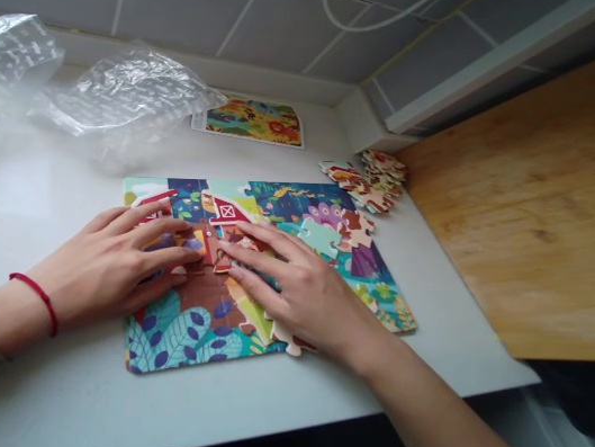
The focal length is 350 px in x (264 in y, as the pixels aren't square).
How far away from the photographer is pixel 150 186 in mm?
359

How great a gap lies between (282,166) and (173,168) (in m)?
0.160

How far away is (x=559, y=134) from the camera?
48.0cm

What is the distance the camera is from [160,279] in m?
0.310

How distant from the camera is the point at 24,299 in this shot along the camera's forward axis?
222mm

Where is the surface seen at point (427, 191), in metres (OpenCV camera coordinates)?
(0.181, -0.069, 0.589)

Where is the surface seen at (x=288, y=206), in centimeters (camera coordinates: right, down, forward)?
(-1.2, -2.9, 46.0)

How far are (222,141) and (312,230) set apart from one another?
0.618ft

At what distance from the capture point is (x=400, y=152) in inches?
23.99

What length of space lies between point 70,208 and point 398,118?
1.562ft

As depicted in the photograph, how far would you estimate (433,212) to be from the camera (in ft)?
1.918

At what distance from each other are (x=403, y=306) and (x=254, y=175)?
25.4 cm

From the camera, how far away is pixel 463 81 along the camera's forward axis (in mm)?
484

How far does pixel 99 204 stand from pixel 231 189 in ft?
0.517

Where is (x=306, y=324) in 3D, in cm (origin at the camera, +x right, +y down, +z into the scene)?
(0.2, 10.7, 33.5)

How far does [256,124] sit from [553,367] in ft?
1.992

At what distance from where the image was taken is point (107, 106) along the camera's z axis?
0.320 m

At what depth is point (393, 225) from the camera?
0.546 m
